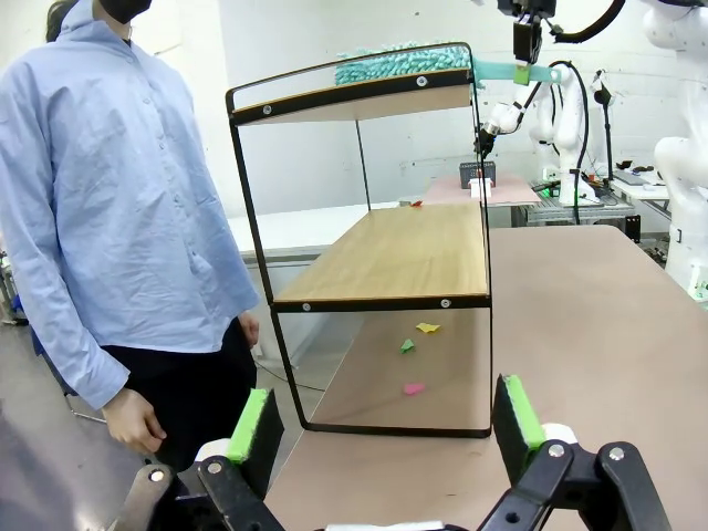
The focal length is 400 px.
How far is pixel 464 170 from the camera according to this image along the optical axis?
218.5cm

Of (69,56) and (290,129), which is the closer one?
(69,56)

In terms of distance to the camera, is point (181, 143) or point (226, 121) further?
point (226, 121)

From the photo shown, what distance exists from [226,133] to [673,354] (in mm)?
2012

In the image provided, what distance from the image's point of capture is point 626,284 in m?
0.621

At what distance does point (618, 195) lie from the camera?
1879mm

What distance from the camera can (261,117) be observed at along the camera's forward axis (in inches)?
12.29

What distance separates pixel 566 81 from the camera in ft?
5.252

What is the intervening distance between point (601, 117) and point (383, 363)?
2.936 metres

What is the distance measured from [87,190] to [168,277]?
7.30 inches

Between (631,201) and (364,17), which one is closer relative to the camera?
(631,201)

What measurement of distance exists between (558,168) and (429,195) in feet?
3.111

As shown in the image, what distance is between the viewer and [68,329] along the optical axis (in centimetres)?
45.6

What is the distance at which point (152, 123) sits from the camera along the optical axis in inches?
22.22

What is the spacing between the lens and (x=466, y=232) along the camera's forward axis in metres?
0.496

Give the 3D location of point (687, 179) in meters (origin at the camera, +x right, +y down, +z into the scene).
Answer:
(0.786, -0.219, 0.694)

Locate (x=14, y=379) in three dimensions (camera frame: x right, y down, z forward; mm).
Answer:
(-2791, 883, 2344)
